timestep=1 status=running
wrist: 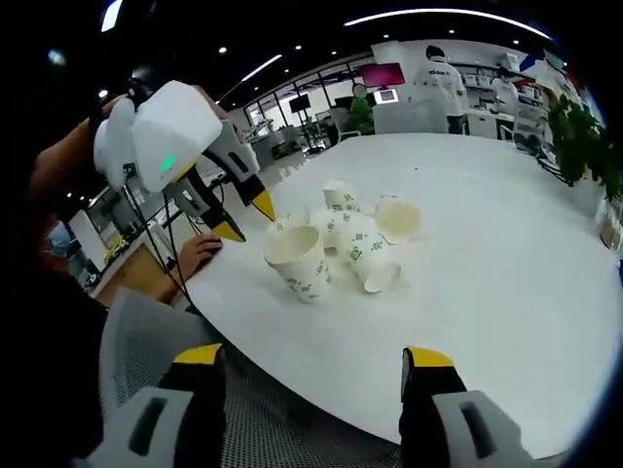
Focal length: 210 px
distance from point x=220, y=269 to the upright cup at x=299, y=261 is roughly 0.285 m
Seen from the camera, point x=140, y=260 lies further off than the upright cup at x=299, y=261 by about 1.084 m.
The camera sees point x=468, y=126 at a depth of 1.547 m.
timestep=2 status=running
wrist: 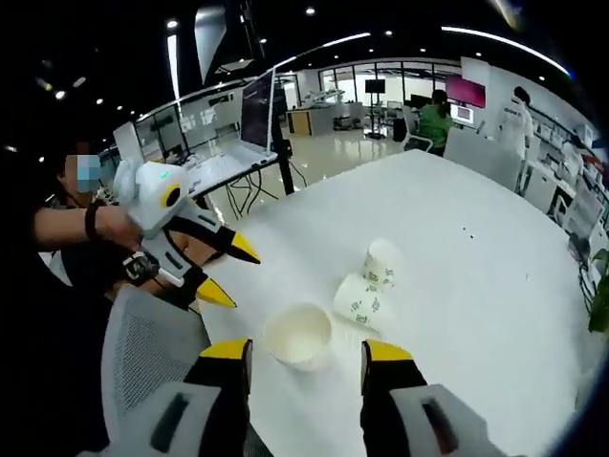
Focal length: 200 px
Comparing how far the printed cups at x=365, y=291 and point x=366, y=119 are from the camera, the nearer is the printed cups at x=365, y=291.
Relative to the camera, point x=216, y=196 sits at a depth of 2.549 m.
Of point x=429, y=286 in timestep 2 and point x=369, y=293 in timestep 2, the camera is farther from point x=429, y=286 in timestep 2.
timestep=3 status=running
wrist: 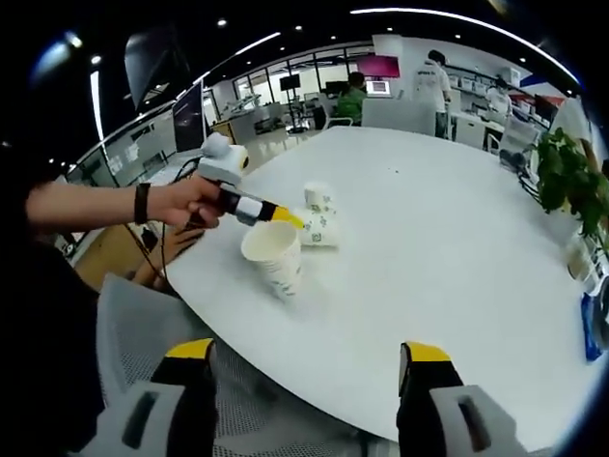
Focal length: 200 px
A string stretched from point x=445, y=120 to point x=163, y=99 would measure 6.370 m.
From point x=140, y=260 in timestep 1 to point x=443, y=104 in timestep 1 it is 2.413 m.
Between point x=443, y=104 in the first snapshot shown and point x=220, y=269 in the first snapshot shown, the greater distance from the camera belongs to point x=443, y=104 in the first snapshot shown.
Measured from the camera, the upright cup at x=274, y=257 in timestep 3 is 0.230 m away.
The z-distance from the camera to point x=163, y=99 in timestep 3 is 3.741 m.
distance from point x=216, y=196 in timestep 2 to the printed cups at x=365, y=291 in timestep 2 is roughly 2.682 m
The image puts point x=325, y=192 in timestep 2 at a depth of 0.634 m.
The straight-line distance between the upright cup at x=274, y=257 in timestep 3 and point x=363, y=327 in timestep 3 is 0.150 m.
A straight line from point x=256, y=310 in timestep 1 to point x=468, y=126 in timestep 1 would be 2.761 m long.
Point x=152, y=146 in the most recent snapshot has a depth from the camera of 4.048 m.
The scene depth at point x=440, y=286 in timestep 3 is 0.255 m.
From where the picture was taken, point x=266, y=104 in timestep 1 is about 4.591 m away.
